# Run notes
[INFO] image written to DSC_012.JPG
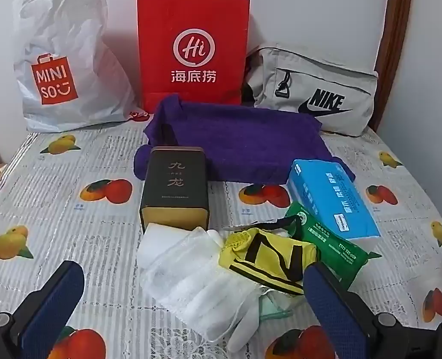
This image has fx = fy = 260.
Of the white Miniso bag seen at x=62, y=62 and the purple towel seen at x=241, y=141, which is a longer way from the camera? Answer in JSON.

{"result": "purple towel"}

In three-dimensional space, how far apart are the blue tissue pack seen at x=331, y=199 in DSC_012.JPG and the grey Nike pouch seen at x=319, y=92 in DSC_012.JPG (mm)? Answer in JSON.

{"result_mm": 326}

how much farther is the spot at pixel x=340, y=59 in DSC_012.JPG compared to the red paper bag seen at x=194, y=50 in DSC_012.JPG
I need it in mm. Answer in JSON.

{"result_mm": 87}

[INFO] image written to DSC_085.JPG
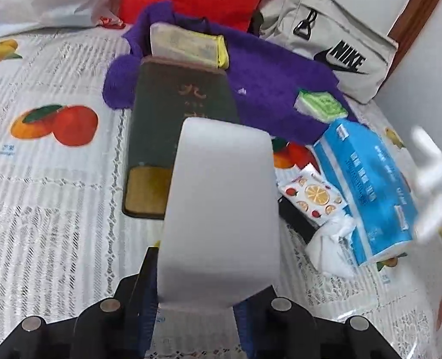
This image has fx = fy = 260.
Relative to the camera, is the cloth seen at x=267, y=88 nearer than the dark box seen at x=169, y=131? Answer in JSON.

{"result": false}

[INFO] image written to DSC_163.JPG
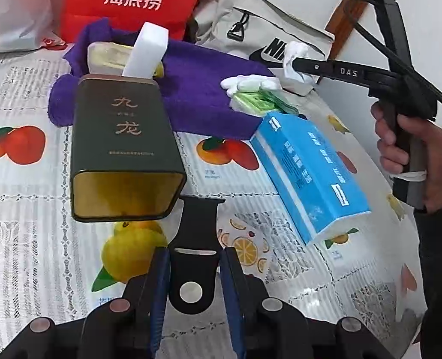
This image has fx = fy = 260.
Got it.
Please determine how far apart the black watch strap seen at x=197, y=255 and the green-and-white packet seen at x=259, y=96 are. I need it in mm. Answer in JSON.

{"result_mm": 312}

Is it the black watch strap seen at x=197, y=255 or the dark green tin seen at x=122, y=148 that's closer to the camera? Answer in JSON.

{"result": "black watch strap"}

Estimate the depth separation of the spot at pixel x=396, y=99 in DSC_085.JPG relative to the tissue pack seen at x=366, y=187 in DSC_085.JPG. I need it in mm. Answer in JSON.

{"result_mm": 411}

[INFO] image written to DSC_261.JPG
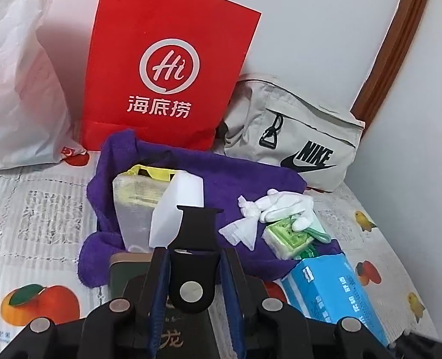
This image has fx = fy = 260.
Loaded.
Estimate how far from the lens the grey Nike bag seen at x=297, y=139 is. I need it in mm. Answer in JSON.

{"result_mm": 471}

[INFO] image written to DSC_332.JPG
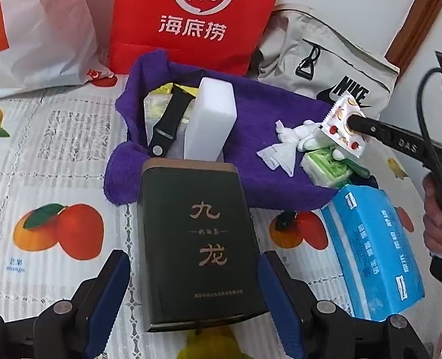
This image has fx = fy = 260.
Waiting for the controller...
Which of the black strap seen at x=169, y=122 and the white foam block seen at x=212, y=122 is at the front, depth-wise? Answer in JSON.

{"result": "white foam block"}

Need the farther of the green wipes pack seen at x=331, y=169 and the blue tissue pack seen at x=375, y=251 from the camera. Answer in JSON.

{"result": "green wipes pack"}

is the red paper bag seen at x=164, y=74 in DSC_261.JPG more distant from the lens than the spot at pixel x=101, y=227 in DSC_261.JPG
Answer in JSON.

{"result": true}

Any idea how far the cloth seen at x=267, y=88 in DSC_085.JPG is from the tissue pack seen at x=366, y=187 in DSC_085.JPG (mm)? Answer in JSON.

{"result_mm": 199}

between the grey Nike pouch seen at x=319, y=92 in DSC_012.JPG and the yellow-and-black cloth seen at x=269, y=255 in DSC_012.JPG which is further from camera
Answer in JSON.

{"result": "grey Nike pouch"}

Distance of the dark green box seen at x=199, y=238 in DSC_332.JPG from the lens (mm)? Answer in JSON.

{"result_mm": 164}

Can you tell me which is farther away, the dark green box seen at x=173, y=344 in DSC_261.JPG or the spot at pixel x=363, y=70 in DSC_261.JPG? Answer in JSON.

{"result": "spot at pixel x=363, y=70 in DSC_261.JPG"}

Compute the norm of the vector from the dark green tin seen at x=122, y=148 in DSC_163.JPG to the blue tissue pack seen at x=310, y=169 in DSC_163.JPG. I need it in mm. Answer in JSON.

{"result_mm": 189}

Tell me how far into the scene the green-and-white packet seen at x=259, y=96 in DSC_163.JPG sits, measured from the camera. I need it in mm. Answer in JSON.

{"result_mm": 380}

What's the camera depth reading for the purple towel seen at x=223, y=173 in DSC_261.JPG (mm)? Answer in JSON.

{"result_mm": 449}

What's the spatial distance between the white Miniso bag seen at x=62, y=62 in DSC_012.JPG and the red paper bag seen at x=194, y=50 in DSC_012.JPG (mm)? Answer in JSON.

{"result_mm": 265}

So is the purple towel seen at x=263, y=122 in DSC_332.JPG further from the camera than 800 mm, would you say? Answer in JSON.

{"result": false}

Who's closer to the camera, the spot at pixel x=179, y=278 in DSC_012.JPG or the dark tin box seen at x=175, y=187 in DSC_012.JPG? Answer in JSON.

{"result": "spot at pixel x=179, y=278 in DSC_012.JPG"}

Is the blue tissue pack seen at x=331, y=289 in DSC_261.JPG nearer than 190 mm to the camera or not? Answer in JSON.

{"result": false}

